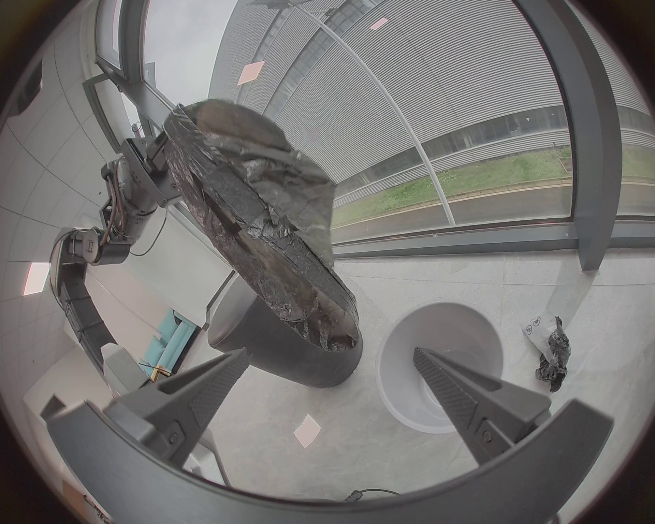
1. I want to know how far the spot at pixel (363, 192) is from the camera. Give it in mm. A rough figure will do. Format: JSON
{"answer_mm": 709}
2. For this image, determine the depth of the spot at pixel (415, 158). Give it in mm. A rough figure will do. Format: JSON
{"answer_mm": 474}
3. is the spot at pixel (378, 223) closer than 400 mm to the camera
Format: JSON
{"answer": false}
